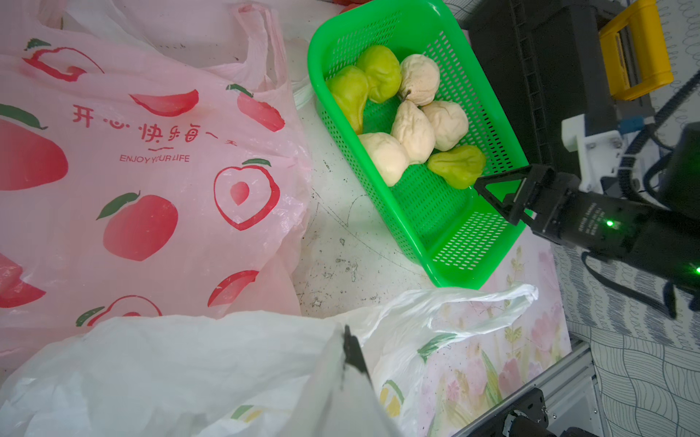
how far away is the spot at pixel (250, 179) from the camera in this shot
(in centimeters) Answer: 24.5 cm
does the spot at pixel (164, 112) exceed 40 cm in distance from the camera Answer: no
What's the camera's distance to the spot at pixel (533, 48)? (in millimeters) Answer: 416 mm
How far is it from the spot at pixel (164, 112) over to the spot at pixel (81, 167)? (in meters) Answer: 0.078 m
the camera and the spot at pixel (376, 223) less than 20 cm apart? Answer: no
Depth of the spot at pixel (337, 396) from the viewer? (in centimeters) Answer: 6.6 cm
